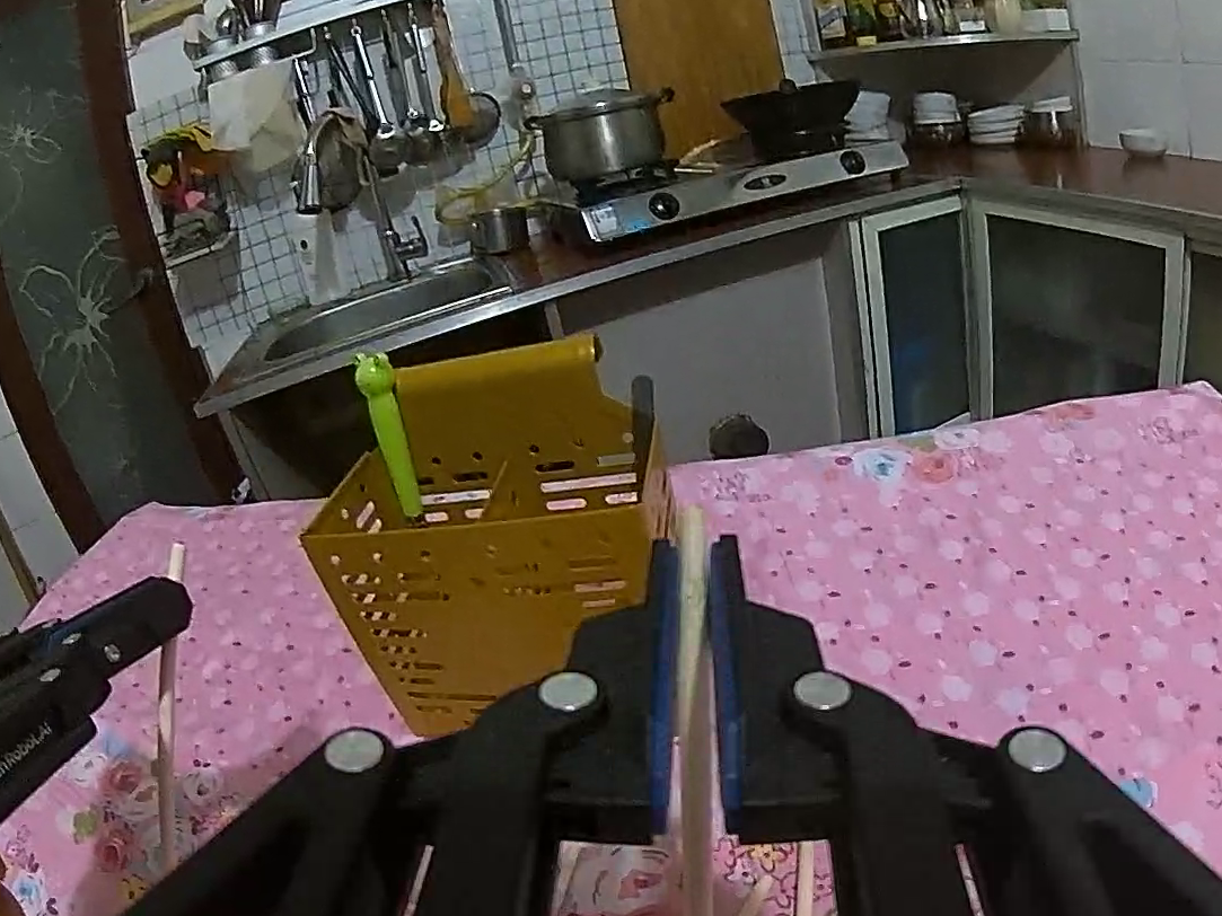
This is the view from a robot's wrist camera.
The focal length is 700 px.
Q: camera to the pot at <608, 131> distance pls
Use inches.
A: Roughly 49.7 in from the viewpoint.
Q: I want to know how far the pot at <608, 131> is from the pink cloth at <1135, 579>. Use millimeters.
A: Around 1182 mm.
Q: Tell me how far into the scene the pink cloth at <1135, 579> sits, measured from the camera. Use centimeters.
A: Looks like 30.6 cm.
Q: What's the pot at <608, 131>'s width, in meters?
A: Probably around 0.230 m.
